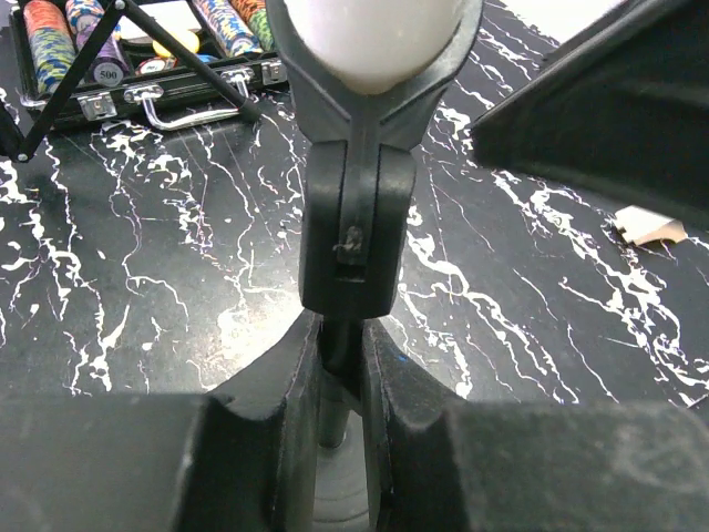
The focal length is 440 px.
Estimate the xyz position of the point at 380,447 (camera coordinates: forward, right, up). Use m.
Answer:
(0.064, 0.005, -0.026)

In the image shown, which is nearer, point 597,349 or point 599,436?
point 599,436

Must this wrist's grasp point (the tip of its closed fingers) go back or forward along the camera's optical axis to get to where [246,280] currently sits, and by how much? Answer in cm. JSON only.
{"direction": "forward", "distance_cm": 18.9}

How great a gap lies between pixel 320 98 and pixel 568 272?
34.5 cm

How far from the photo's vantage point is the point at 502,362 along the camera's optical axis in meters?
0.31

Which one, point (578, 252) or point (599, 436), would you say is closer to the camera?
point (599, 436)

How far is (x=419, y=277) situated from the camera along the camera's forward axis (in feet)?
1.16

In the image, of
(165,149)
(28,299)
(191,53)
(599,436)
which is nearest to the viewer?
(599,436)

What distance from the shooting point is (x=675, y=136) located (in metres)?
0.09

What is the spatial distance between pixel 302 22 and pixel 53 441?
80 mm

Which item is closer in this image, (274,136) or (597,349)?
(597,349)

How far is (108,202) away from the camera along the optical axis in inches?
14.74

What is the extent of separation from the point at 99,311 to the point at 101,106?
0.21m

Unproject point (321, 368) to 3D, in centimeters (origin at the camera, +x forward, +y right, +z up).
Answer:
(12.3, -0.7, -2.8)

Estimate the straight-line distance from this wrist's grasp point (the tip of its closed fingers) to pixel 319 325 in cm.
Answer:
2.4

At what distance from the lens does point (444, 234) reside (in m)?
0.38

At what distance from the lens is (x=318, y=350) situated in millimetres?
113

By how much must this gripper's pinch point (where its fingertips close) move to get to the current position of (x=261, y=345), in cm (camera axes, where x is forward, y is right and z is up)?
(15.8, -5.8, -3.5)

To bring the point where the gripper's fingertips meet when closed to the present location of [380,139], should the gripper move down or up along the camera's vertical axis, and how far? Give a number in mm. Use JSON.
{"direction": "up", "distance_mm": 45}

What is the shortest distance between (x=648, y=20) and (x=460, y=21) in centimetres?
3.5

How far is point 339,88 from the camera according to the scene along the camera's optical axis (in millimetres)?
88

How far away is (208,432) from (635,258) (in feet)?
1.45

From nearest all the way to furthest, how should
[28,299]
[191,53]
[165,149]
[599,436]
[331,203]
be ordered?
[599,436]
[331,203]
[28,299]
[191,53]
[165,149]

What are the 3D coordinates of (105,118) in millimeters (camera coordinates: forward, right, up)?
(426, -238, 150)

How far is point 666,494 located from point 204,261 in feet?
1.13

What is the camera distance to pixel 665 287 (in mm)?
368

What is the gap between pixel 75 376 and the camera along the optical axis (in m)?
0.28
